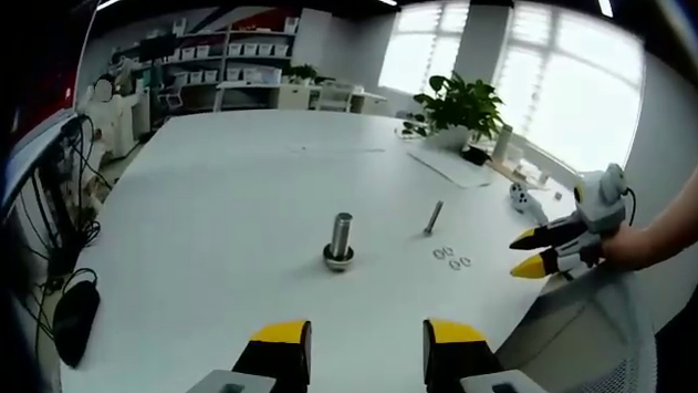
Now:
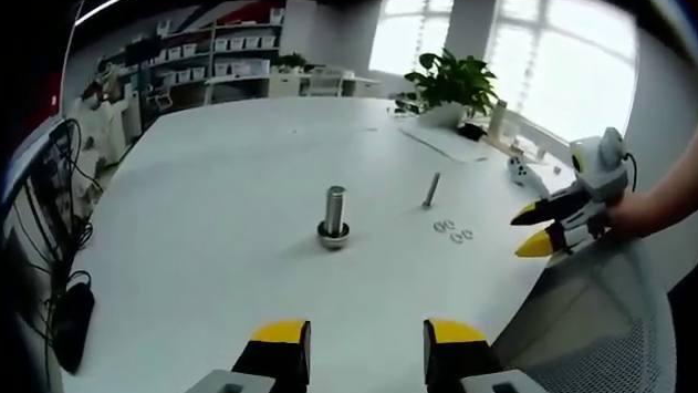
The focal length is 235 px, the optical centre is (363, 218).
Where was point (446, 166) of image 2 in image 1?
[449, 191]
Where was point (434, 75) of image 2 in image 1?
[442, 98]
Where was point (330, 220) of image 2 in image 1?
[336, 245]
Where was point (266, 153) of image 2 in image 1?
[275, 168]
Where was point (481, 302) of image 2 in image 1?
[474, 327]
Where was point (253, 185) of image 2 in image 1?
[262, 200]
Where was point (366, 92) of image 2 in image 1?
[375, 109]
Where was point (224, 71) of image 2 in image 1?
[235, 76]
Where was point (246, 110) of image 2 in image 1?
[256, 120]
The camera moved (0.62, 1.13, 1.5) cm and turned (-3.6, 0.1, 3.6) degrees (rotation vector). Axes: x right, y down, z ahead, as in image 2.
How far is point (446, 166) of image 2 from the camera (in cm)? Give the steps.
In image 1: (449, 191)
Lens distortion: small
Corrected for the turn = (449, 191) rotated by (3.6, -0.1, -3.6) degrees = (447, 171)
Disparity in y = 171 - 166 = 5 px, too small to triangulate
Depth ≈ 53.5 cm
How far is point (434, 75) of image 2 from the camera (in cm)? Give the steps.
In image 1: (442, 98)
Lens distortion: too large to triangulate
Depth ≈ 85.5 cm
